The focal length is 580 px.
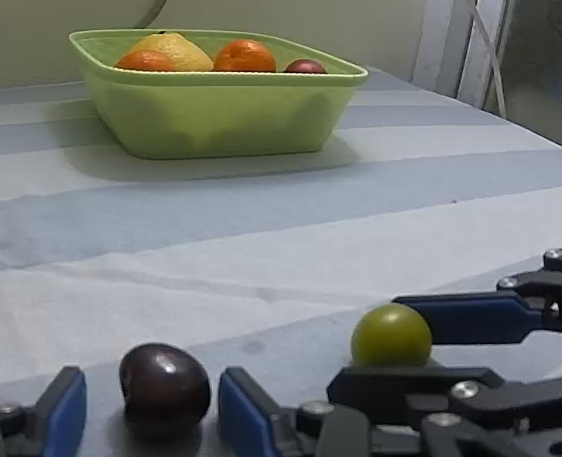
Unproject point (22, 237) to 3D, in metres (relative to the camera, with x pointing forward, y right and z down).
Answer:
(0.227, -0.109, 0.003)

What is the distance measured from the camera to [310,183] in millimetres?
321

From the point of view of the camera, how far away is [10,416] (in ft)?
0.319

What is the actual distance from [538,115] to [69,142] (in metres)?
0.578

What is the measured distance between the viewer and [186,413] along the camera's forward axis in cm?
14.4

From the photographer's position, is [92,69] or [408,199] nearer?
[92,69]

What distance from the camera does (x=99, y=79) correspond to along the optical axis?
293mm

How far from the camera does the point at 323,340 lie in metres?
0.204

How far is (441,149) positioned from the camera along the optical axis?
1.361 feet

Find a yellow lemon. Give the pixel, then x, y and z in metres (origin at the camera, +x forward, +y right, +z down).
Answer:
(174,49), at (0.329, -0.061, -0.107)

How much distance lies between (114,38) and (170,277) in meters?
0.270

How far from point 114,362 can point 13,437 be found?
0.077 meters

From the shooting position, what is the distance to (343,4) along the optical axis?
0.625 m

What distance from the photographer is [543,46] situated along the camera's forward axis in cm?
63.7

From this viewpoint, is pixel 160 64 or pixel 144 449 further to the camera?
pixel 160 64

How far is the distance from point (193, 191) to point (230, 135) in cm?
5.3

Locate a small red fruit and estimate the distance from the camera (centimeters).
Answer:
(304,67), 34.1 centimeters

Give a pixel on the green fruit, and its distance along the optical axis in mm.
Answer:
(392,335), 181 mm

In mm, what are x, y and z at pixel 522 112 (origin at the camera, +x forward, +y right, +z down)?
(690, 316, -147)

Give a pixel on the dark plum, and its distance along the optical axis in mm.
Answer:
(163, 388), 141 mm

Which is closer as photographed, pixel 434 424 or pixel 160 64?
pixel 434 424
